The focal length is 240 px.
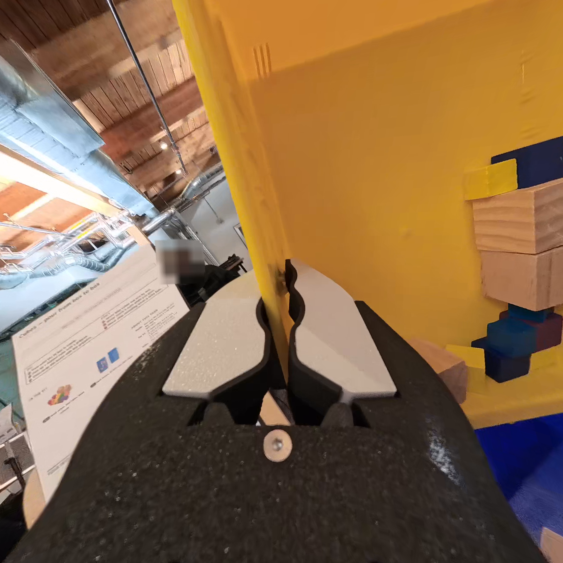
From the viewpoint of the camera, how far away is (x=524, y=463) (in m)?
0.268

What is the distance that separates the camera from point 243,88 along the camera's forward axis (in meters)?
0.152

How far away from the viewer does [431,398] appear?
0.202ft

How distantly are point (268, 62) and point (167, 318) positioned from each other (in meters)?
0.352

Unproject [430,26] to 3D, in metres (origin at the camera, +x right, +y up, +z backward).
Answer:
(0.092, 0.157, -0.146)

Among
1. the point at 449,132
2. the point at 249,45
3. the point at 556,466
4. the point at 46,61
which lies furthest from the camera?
the point at 46,61

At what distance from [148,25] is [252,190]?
11.075 feet

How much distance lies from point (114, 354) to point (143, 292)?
10.5 cm

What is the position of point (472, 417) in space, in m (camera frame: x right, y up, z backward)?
(0.133, -0.095, -0.164)

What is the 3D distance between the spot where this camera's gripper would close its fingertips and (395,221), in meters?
0.099

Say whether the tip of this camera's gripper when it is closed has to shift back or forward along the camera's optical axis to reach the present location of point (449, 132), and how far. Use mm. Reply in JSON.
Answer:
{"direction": "forward", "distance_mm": 19}

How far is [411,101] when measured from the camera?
6.21 inches

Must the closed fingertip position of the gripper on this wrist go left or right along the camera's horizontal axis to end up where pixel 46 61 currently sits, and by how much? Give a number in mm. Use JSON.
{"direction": "left", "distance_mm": 2028}

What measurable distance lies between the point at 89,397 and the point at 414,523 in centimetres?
45.5

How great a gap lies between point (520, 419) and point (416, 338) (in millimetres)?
80

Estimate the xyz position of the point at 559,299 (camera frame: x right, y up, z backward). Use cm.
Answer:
(18.1, -1.2, -15.4)

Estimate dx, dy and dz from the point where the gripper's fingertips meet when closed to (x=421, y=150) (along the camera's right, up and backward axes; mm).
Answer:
(99, 82, -22)

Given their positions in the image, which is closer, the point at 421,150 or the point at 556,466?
the point at 421,150

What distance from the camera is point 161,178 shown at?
4668mm

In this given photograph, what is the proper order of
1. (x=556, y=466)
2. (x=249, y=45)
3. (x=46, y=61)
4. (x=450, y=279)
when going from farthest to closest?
(x=46, y=61) → (x=556, y=466) → (x=450, y=279) → (x=249, y=45)

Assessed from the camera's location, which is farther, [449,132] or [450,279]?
[450,279]

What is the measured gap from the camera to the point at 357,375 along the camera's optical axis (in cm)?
6.7

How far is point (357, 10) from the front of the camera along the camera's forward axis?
0.450ft

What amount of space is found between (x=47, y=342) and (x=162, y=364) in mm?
488

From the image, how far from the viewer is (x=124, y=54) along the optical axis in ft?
7.153

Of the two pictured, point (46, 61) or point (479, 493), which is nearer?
point (479, 493)

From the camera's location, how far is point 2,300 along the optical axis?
4.054m
